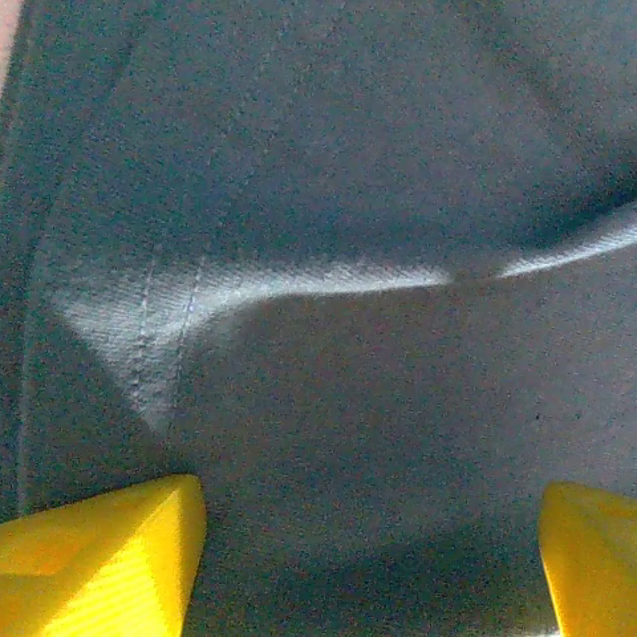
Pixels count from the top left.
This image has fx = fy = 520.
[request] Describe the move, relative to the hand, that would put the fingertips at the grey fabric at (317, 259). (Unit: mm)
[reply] Move 10 millimeters to the left, 41 millimeters up and 18 millimeters forward.
